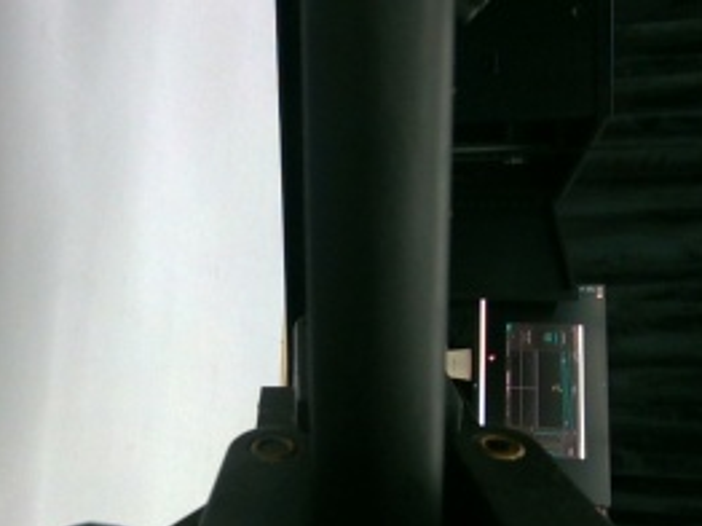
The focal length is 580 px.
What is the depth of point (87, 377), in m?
0.210
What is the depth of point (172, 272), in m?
0.274
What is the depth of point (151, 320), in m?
0.256
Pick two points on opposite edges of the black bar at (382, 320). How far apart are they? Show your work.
Real size ≈ 1.3 cm
Opposite edges: (309, 320), (443, 320)
Size in the image = 443 − 309 = 134 px
